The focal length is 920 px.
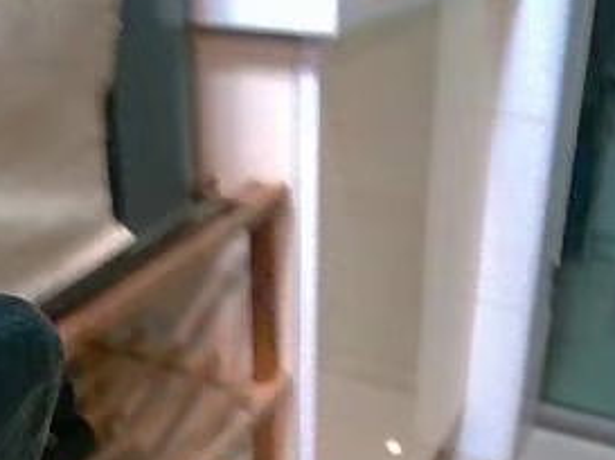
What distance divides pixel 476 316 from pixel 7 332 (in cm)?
124.2

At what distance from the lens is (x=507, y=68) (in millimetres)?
1179

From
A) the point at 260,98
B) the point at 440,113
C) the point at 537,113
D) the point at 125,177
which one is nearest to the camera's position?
the point at 125,177

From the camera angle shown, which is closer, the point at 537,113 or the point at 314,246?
the point at 314,246

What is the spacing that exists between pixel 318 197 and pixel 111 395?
0.863 feet

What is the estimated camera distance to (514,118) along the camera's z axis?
3.934ft

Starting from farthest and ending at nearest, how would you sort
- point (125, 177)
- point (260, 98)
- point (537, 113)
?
1. point (537, 113)
2. point (260, 98)
3. point (125, 177)

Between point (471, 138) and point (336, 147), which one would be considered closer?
point (336, 147)

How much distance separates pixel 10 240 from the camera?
19.99 inches

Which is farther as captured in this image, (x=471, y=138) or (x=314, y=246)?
(x=471, y=138)

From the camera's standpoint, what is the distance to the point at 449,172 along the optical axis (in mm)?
1053

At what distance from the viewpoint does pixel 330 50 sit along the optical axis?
29.27 inches

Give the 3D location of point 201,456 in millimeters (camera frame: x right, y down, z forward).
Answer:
(-91, 193, 768)

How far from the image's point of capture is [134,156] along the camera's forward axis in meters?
0.606

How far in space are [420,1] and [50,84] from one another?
425 mm

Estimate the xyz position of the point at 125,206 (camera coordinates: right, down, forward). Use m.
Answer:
(-0.122, -0.016, 0.602)

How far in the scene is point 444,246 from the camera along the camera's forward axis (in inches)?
42.99

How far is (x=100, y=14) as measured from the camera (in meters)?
0.530

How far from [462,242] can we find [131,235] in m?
0.622

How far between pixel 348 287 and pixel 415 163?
0.165 m

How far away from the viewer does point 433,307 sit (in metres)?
1.098

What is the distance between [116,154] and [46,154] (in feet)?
0.226

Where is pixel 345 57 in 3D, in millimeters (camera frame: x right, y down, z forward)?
(31, -144, 774)
